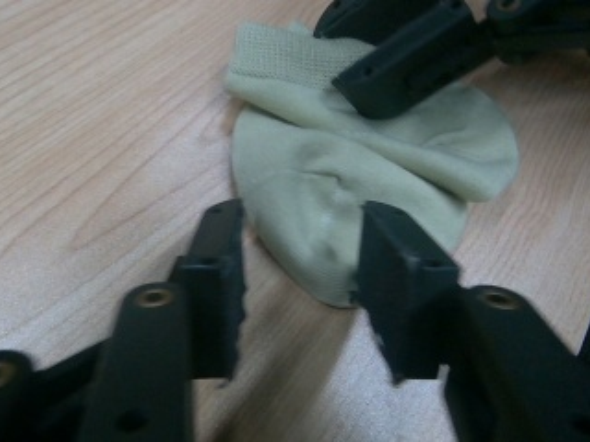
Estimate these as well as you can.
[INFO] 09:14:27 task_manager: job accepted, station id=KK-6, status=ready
(1) Find the distance between the sock at (354, 174) and the camera. No need to be exact.
Solution: Roughly 11cm from the viewpoint.
(2) what depth is the point at (493, 275) at
No need to be exact.
Solution: About 13cm.
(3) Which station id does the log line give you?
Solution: Station KK-6
(4) Looking at this photo, is the point at (509, 420) farther from the camera than the point at (216, 56)?
Solution: no
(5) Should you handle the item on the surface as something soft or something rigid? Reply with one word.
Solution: Soft
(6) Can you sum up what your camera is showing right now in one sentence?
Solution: A pale green sock lies folded over on a wood-grain surface, with black gripper fingers around it.
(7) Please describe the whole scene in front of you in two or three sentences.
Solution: A light green piece of knit fabric that looks like a sock lies folded on a light wood-grain surface. My two black gripper fingers reach in from the bottom of the view, one on each side of the fabric's near end. Another black gripper comes in from the top right and is touching the fabric.
